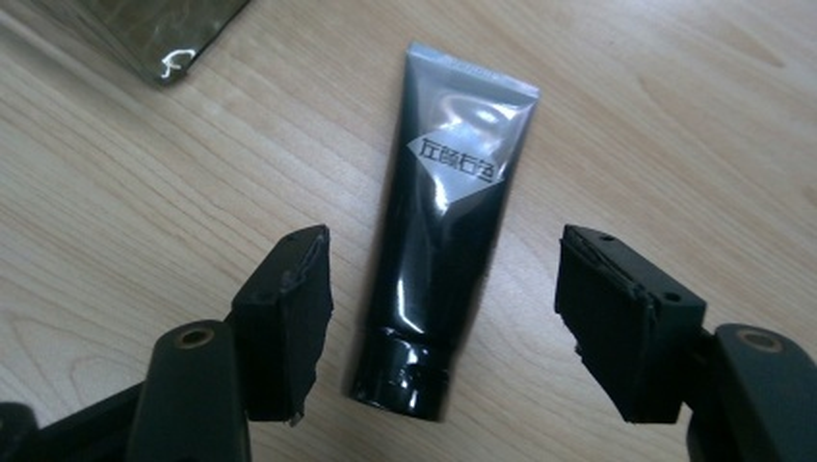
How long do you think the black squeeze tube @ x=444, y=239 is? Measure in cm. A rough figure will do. 14 cm.
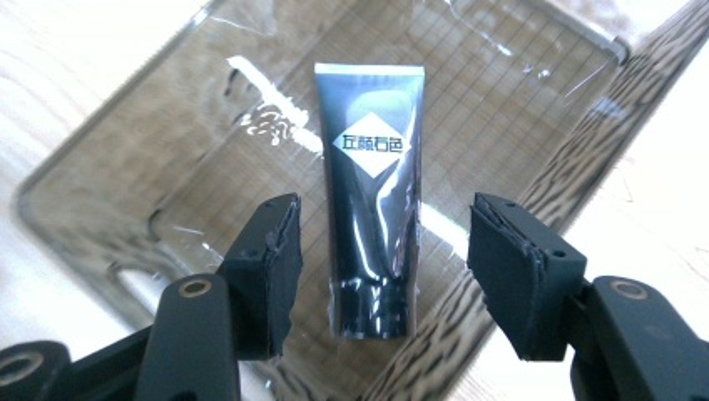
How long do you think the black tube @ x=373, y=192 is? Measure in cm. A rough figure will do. 14 cm.
